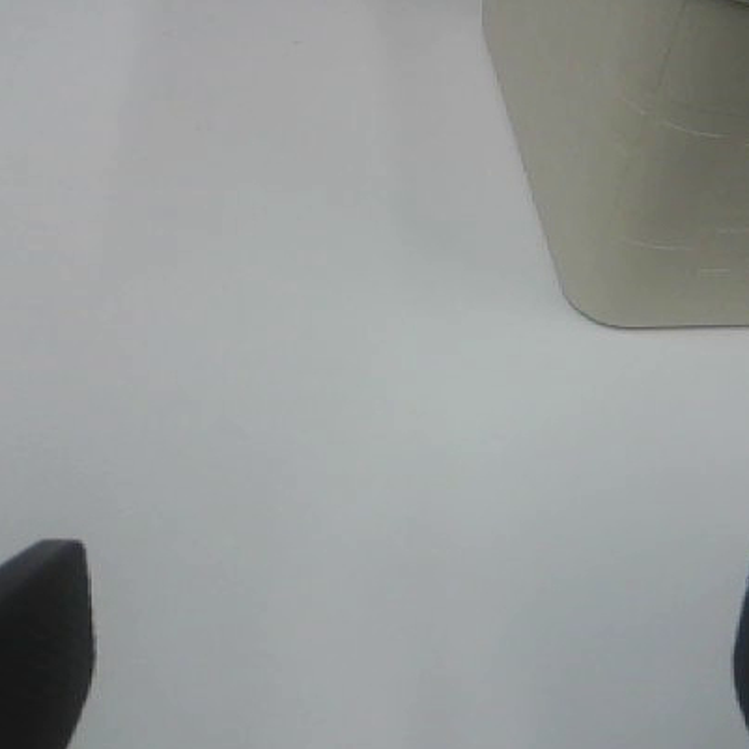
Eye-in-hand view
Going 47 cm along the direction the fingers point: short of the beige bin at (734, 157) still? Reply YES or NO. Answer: NO
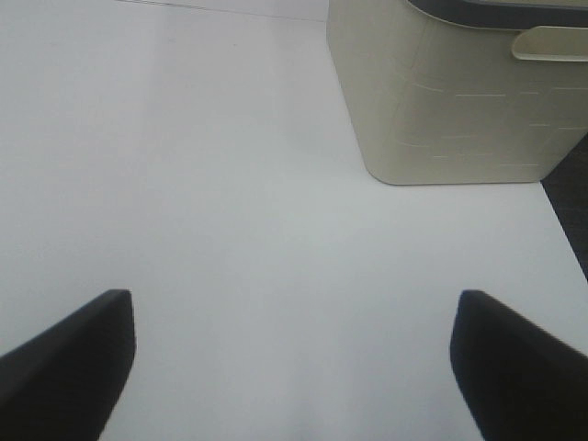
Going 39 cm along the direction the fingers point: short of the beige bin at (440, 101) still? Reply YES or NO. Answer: NO
